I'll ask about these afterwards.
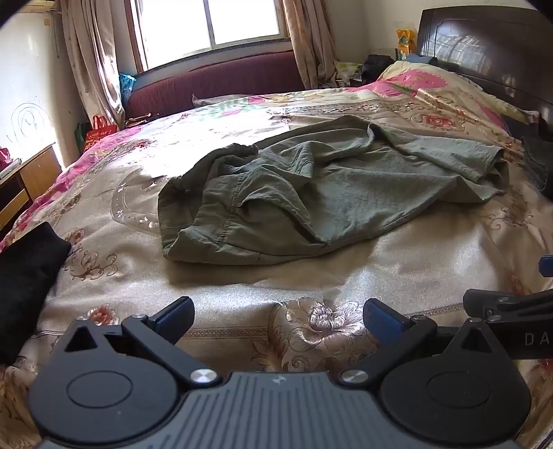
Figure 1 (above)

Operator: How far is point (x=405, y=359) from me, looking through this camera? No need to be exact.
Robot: Around 67 mm.
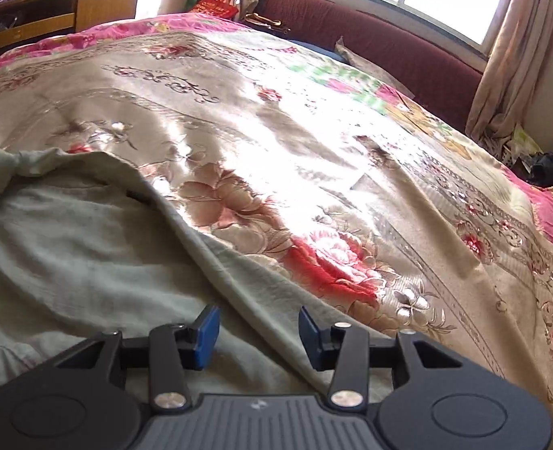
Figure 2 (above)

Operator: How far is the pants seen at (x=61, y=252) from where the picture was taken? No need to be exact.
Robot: Close to 157 mm.
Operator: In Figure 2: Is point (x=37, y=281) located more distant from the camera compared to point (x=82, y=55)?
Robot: No
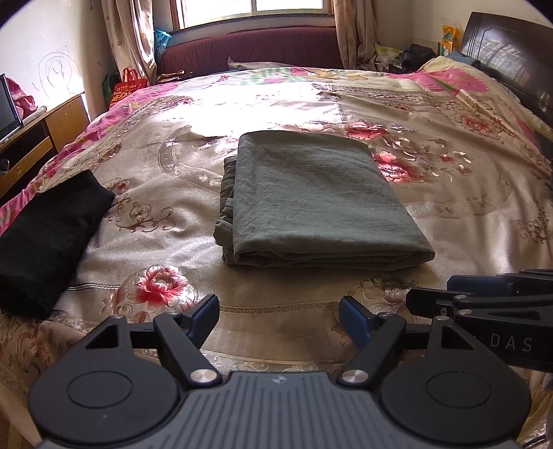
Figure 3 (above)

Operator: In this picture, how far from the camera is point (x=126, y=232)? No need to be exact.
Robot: The camera is 299 mm from point (x=126, y=232).
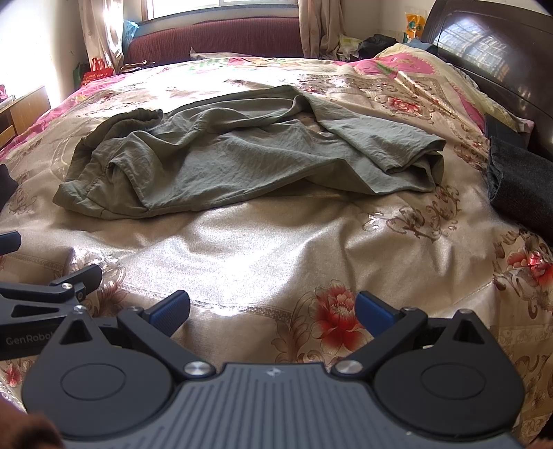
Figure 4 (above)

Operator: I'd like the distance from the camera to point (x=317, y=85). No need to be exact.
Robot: Roughly 660 mm.
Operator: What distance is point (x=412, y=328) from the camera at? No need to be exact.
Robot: Estimated at 71 mm.
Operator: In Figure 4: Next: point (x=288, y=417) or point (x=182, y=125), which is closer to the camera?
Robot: Point (x=288, y=417) is nearer.
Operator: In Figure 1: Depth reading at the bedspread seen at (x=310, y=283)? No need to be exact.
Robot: I'd say 226 mm.
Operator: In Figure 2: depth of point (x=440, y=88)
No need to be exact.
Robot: About 1541 mm from the camera.
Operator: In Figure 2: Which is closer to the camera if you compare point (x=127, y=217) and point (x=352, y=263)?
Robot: Closer: point (x=127, y=217)
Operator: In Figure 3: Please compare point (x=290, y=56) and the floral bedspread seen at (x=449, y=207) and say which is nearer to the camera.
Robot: The floral bedspread seen at (x=449, y=207) is the nearer one.
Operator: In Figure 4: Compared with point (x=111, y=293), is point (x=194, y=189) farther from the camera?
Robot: Yes
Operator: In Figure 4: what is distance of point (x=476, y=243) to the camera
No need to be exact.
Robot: I'd estimate 233 mm.
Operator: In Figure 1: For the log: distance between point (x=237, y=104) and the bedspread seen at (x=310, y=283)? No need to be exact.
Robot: Around 1124 mm, point to point.
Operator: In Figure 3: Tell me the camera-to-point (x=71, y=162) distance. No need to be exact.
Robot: That's 520 mm.
